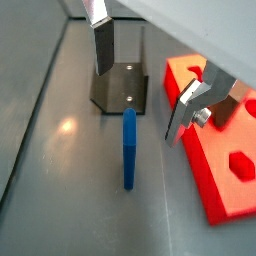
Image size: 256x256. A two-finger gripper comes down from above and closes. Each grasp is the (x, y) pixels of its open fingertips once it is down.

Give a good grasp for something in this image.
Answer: [[114, 145], [143, 145]]

